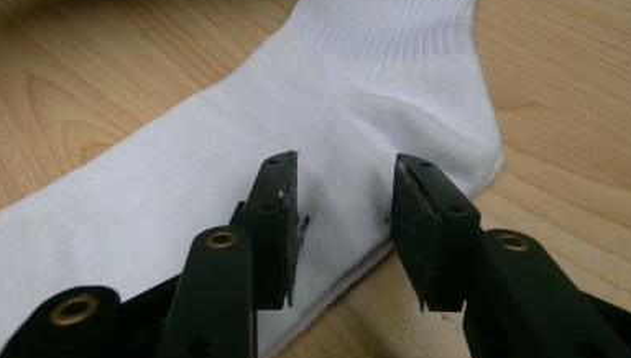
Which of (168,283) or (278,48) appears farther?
(278,48)

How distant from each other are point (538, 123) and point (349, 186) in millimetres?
81

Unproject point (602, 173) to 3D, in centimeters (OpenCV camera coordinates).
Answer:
(9.8, -0.2, 12.0)

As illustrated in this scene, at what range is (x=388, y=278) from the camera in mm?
104

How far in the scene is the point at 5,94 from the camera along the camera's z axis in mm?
137

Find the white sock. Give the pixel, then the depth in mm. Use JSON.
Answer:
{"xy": [216, 165], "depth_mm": 117}

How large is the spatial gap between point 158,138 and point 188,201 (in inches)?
1.14

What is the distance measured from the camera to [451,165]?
0.339 feet

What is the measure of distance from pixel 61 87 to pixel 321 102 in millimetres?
103

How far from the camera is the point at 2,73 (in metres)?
0.142

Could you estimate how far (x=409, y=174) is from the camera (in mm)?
85

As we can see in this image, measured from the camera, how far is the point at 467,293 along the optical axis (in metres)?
0.071

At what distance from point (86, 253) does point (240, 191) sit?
43 mm

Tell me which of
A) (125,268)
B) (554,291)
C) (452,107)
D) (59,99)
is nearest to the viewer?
(554,291)

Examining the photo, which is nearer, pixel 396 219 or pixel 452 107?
pixel 396 219

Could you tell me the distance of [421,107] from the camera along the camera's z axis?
114 millimetres

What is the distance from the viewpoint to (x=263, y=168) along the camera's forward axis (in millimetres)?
88

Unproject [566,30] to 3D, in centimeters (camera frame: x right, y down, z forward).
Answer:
(11.1, -6.6, 15.5)
